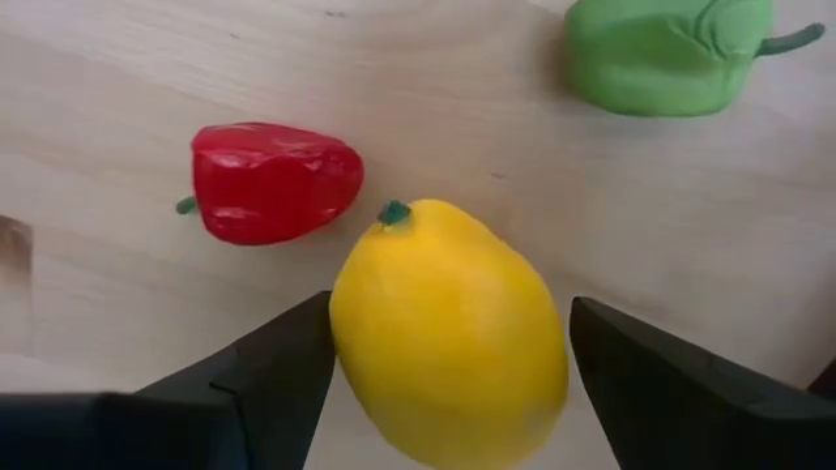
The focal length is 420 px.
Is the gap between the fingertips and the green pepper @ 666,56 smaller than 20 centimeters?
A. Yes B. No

A.

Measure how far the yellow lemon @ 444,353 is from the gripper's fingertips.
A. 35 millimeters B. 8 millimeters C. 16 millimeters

A.

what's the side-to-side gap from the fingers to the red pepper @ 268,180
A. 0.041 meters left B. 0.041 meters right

A.

